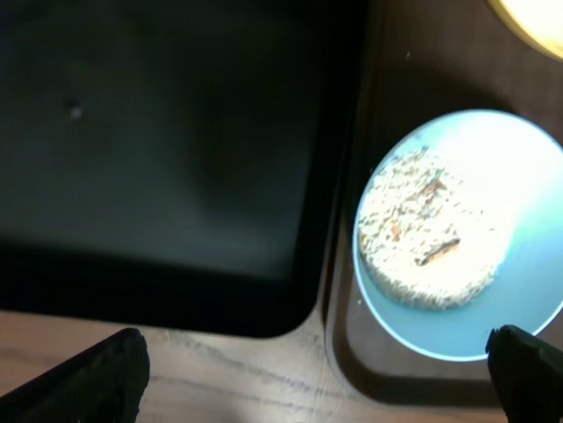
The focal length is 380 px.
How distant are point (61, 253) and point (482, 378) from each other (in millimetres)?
257

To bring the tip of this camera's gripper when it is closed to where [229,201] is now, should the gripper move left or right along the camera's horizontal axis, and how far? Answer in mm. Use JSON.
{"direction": "left", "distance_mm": 36}

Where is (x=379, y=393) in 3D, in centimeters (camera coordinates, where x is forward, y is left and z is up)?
(22.5, -5.9, -11.0)

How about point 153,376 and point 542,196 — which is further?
point 153,376

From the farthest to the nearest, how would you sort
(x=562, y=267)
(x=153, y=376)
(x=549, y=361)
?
1. (x=153, y=376)
2. (x=562, y=267)
3. (x=549, y=361)

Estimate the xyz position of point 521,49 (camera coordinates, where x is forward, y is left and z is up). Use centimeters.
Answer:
(21.0, -14.0, 9.5)

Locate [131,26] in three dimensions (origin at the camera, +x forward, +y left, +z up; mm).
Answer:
(200, 75, 94)

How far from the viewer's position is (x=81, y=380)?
0.259 ft

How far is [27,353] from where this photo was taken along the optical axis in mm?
216

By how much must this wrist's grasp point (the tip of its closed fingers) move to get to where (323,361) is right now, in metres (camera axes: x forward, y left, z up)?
(0.128, -0.017, -0.054)

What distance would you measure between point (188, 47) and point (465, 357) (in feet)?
0.697

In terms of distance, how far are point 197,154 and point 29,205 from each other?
89 mm

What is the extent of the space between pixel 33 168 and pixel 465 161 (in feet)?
0.759

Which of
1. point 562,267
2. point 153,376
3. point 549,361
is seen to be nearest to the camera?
point 549,361

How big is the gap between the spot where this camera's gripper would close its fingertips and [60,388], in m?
0.053

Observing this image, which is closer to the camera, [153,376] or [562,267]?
[562,267]

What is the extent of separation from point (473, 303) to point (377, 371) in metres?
0.070

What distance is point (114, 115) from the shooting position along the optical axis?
8.02 inches

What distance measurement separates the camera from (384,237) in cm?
20.6

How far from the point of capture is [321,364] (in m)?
0.223

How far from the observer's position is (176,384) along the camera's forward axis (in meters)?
0.221

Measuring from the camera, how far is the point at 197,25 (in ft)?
0.659

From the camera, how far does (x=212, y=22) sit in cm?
20.1

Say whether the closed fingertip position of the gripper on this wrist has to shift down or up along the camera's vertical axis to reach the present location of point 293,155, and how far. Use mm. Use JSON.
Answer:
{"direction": "up", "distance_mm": 64}

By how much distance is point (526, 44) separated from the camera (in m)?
0.209

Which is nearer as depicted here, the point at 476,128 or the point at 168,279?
the point at 476,128

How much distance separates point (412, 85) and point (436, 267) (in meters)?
0.104
